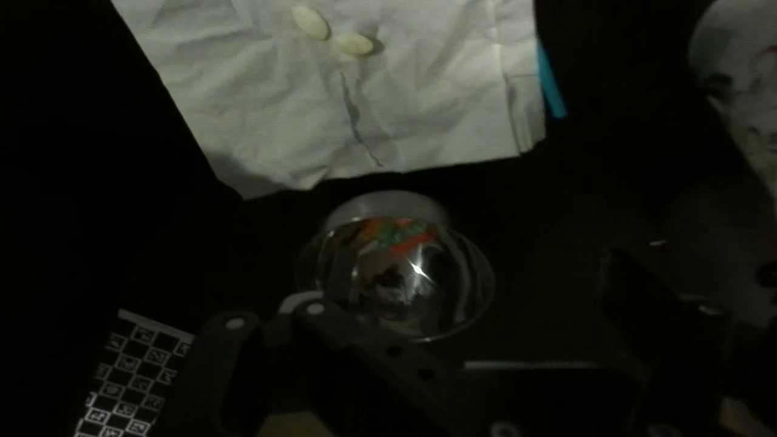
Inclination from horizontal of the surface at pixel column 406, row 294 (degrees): 53 deg
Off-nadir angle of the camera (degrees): 42 deg
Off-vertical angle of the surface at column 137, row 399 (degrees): 52 deg
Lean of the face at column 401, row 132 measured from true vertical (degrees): 88 deg
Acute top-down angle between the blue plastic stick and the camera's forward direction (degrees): 34 deg
